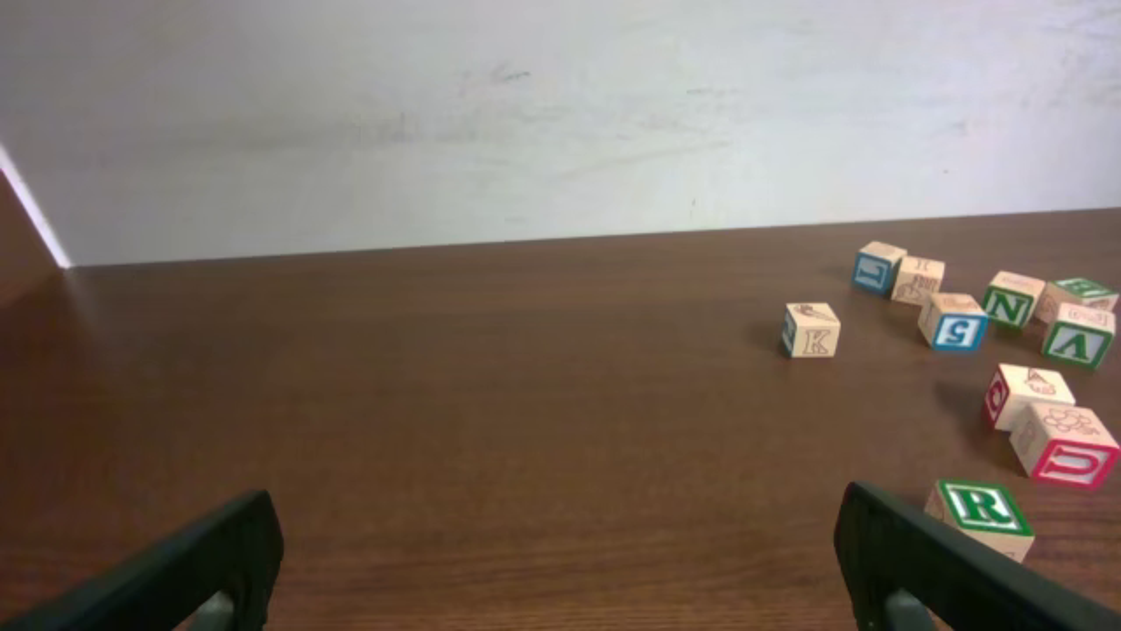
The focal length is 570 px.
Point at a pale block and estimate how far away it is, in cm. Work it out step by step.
Pixel: (1064, 446)
Edges: (1058, 482), (1072, 406)
Apparent span = sqrt((1072 - 1058)**2 + (482 - 406)**2) = 77 px
True span ~ 4.2 cm
Distance from the camera = focal length * true span / apparent span = 570 * 4.2 / 77 = 31.1 cm
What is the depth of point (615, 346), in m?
0.440
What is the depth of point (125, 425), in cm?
38.9
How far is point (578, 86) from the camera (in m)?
0.544
